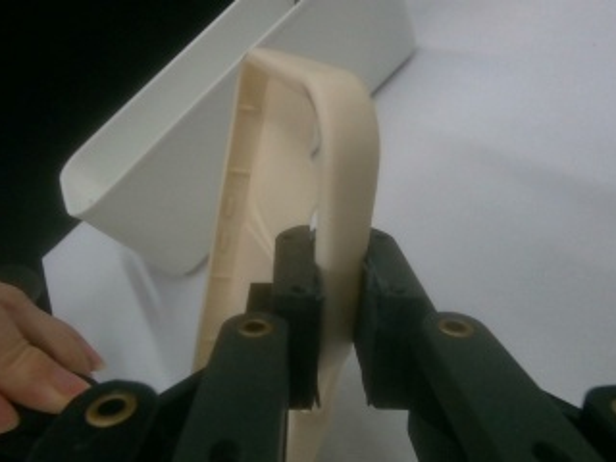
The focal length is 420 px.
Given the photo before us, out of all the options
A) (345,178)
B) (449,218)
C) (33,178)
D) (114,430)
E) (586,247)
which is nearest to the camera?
(114,430)

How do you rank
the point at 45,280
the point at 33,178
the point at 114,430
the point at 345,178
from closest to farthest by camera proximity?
the point at 114,430
the point at 345,178
the point at 45,280
the point at 33,178

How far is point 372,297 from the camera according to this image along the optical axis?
0.077 metres

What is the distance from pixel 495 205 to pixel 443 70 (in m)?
0.129

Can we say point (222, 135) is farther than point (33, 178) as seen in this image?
No

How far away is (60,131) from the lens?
0.503 meters

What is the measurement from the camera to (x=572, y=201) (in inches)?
7.93

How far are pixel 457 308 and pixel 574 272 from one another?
0.167 feet

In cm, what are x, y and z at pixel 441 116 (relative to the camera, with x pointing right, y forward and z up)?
(8.7, 27.6, 7.5)

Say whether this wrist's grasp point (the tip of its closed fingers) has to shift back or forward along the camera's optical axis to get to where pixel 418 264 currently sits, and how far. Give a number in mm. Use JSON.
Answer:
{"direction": "forward", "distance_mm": 109}

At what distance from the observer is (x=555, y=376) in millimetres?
165

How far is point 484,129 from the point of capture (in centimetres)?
25.3

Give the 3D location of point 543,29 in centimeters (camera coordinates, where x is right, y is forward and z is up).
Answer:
(15.3, 27.6, 13.1)

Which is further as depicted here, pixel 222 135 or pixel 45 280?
pixel 45 280

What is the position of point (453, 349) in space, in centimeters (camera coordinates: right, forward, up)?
(2.2, 6.3, -1.8)

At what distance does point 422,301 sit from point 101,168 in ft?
1.010

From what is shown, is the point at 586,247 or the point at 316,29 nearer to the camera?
the point at 586,247

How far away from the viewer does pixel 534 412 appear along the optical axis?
51 mm

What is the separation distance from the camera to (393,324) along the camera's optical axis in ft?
0.241

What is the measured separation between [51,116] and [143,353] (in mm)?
362

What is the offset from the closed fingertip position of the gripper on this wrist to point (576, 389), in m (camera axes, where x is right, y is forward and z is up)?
(0.096, 0.047, -0.053)

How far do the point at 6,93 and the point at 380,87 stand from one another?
0.422m

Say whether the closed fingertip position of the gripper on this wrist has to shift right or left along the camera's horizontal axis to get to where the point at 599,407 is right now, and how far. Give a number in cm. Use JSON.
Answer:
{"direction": "right", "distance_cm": 3.3}

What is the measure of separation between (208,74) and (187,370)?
22.6cm

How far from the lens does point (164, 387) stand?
258mm

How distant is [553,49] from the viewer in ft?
0.860

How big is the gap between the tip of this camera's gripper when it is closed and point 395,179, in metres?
0.163
